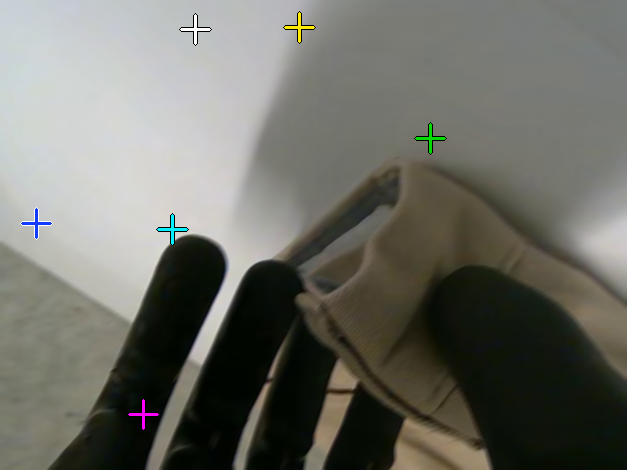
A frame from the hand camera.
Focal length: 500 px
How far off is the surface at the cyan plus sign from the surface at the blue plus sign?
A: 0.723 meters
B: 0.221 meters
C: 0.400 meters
B
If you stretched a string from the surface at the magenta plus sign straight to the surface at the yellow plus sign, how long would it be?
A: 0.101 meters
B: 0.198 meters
A
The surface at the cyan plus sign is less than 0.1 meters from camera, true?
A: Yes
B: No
B
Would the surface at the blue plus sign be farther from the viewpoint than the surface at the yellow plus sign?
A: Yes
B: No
A
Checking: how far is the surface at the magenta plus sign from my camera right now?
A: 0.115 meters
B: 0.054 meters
A
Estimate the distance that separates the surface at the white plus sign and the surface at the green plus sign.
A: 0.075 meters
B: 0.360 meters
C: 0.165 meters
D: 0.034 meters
A
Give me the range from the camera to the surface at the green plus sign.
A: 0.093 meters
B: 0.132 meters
B
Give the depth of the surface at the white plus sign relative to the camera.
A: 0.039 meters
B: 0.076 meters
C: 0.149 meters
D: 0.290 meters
C
